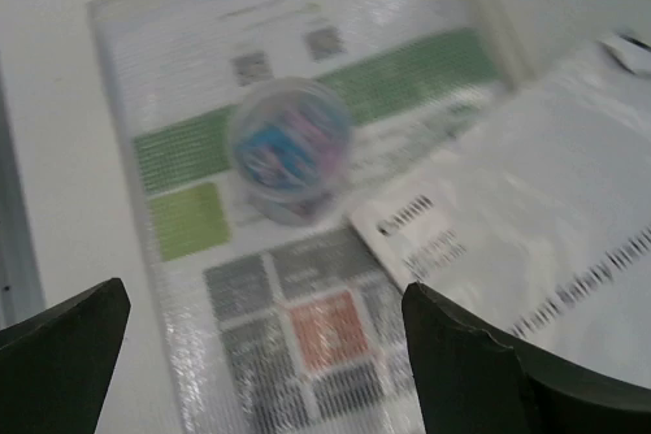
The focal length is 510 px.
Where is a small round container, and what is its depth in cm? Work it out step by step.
Pixel: (287, 151)
Edges: (225, 142), (349, 157)
Size in the image = sqrt((349 - 225)**2 + (157 - 142)**2) = 125 px
Real size ~ 7.1 cm
Depth = focal length * real size / size in the image = 510 * 7.1 / 125 = 29.0 cm
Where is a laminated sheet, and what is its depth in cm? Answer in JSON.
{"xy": [260, 348], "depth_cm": 26.3}
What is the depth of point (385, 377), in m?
0.253
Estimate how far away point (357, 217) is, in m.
0.271
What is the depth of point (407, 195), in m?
0.268
